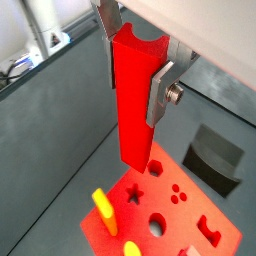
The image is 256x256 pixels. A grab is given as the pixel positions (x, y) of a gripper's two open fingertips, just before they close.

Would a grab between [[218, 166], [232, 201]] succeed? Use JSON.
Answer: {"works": true}

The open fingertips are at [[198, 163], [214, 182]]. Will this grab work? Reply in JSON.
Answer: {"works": false, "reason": "too_narrow"}

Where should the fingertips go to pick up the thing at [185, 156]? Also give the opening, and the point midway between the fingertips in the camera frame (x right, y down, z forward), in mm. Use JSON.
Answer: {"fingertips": [[196, 176], [203, 155]], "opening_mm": 53, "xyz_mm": [188, 68, 390]}

